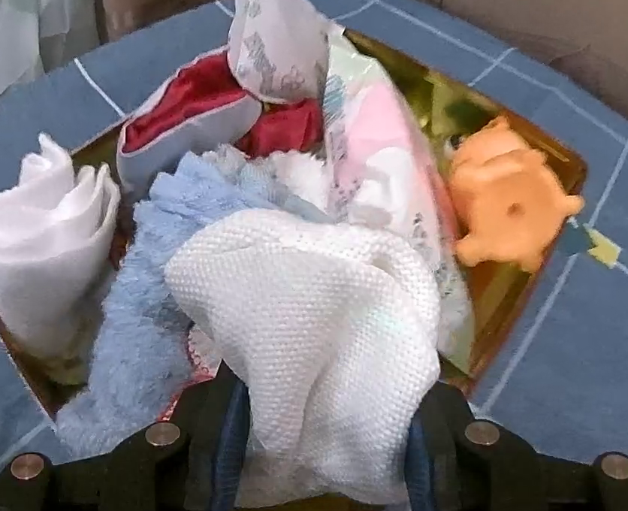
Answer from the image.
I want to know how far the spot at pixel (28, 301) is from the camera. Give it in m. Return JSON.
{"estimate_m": 0.12}

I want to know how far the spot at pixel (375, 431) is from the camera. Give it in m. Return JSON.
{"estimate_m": 0.08}

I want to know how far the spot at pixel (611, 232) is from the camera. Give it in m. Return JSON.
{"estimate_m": 0.23}

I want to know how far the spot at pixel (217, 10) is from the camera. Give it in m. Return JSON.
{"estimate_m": 0.33}

